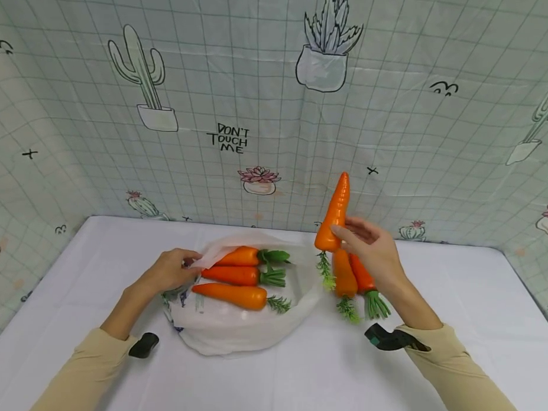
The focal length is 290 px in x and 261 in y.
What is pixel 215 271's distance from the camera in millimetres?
563

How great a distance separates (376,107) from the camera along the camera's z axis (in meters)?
0.43

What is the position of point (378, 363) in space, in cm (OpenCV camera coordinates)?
(17.5, 29.6, 48.1)

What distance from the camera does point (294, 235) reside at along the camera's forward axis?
676mm

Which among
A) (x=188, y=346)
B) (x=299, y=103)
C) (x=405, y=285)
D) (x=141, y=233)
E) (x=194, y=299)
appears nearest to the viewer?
(x=405, y=285)

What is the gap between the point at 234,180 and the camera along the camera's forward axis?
575 mm

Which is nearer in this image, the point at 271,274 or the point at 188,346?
the point at 188,346

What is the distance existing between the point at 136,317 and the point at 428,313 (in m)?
0.40

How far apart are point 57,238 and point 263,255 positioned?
419mm

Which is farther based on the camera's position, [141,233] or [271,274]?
[141,233]

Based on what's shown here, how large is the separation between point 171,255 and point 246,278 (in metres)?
0.15

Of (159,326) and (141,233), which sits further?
(141,233)

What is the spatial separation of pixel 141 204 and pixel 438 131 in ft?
1.98

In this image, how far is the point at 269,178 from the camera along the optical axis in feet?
1.84

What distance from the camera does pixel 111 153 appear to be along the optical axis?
1.743ft

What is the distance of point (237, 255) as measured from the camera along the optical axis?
1.879 ft

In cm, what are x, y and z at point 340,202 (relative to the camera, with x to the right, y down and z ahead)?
(10.9, -0.5, 47.4)

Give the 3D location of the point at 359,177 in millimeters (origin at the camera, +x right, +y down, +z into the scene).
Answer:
(158, -58, 533)

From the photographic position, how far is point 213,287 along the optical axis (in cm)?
54.4

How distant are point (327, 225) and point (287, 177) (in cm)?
14.9

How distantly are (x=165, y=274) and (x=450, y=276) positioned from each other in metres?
0.59

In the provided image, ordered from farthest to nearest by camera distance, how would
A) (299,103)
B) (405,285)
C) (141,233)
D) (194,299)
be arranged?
(141,233) > (194,299) > (299,103) > (405,285)

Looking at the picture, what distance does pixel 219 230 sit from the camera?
69.2 cm
